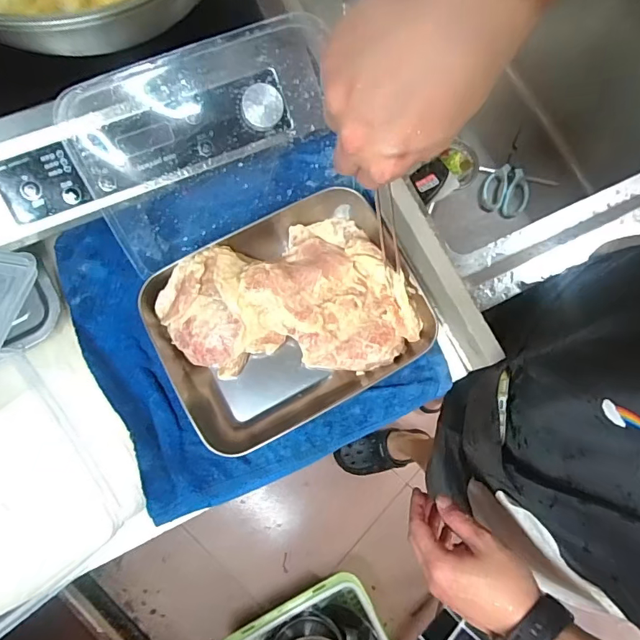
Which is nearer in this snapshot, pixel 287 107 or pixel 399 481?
pixel 287 107

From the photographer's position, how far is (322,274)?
44.3cm

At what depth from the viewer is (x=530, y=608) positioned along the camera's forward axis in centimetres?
35.4

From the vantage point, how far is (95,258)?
478 mm

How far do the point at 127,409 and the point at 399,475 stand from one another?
3.124ft

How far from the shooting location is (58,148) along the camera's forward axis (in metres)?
0.408

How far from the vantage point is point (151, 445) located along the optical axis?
0.444 meters

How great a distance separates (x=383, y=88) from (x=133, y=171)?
291mm

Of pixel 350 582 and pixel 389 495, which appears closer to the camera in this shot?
pixel 350 582

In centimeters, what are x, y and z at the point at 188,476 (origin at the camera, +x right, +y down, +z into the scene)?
(-13.0, 15.4, 43.8)

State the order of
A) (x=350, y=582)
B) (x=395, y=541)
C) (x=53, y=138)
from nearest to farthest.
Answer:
(x=53, y=138) < (x=350, y=582) < (x=395, y=541)

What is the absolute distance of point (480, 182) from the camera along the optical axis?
33.68 inches

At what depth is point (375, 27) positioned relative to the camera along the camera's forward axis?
21.5 centimetres

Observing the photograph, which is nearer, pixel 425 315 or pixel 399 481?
pixel 425 315

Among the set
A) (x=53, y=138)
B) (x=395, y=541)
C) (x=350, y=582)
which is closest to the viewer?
(x=53, y=138)

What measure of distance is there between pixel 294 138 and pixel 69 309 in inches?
11.57

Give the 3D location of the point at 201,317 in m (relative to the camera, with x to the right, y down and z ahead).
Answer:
(-0.114, -0.003, 0.430)

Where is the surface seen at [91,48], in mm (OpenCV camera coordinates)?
(-193, -230, 376)

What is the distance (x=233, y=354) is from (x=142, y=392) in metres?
0.105

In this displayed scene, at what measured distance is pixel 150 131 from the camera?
413 millimetres

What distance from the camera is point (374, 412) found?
0.456 metres

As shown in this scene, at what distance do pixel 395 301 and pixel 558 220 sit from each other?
10.64 inches

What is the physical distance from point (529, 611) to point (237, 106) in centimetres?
49.8
